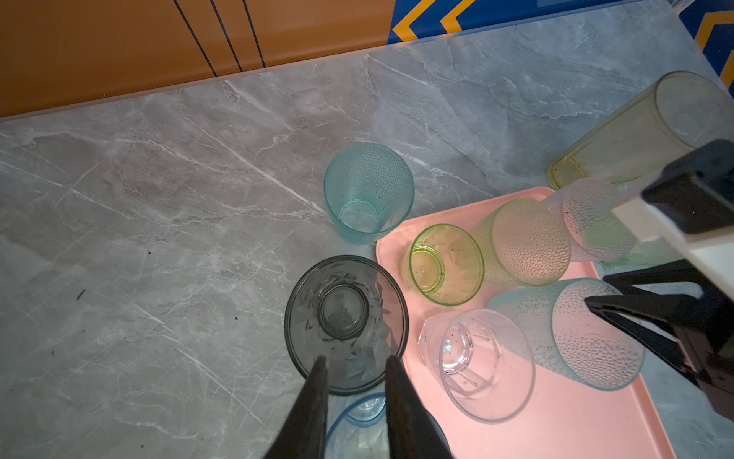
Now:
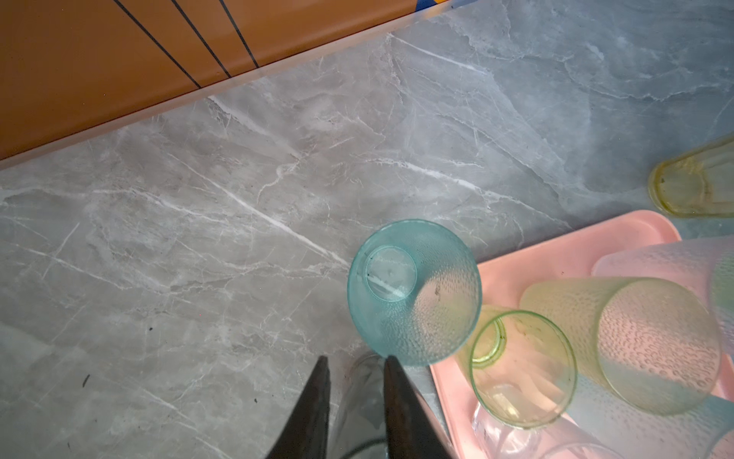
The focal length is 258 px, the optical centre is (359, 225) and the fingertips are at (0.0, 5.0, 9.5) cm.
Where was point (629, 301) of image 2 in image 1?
[512, 212]
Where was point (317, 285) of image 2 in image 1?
[298, 226]
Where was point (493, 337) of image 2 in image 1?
[437, 273]
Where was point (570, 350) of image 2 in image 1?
[478, 248]
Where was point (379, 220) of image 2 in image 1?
[351, 181]
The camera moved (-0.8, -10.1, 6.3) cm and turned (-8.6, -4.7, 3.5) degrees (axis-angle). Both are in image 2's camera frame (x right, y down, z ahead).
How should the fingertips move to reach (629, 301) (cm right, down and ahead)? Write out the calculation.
In image 1: (512, 212)
Lens distortion: small
Corrected for the turn = (512, 212) rotated by (8.6, 4.7, -3.5) degrees = (544, 160)
Parallax in y = 160 − 301 = -141 px
Pixels from centre = 160 − 225 = -65 px
Depth = (focal length × move down − pixels from centre × move ahead) / parallax = (258 × (-10.1) − (-65) × 6.3) / (-141) = (-2605.8 − (-409.5)) / (-141) = -2196.3 / (-141) = 15.6 cm
Right of the camera ≈ 16.5 cm
Down from the camera ≈ 4.3 cm
From the fingertips = (right, down, depth) − fingertips = (16.5, 4.3, 15.6) − (0.0, 5.0, 9.5) = (16.5, -0.7, 6.1) cm
Between the fingers? no
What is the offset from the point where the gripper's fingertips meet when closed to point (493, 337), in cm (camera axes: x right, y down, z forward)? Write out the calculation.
In image 1: (437, 273)
Lens distortion: small
Corrected for the turn = (437, 273) rotated by (8.6, 4.7, -3.5) degrees = (461, 229)
Parallax in y = 229 − 337 = -108 px
Pixels from centre = 229 − 225 = 4 px
Depth = (focal length × move down − pixels from centre × move ahead) / parallax = (258 × (-10.1) − 4 × 6.3) / (-108) = (-2605.8 − 25.2) / (-108) = -2631 / (-108) = 24.4 cm
Right of the camera ≈ 12.8 cm
Down from the camera ≈ 10.0 cm
From the fingertips = (right, down, depth) − fingertips = (12.8, 10.0, 24.4) − (0.0, 5.0, 9.5) = (12.8, 5.0, 14.9) cm
Between the fingers? no
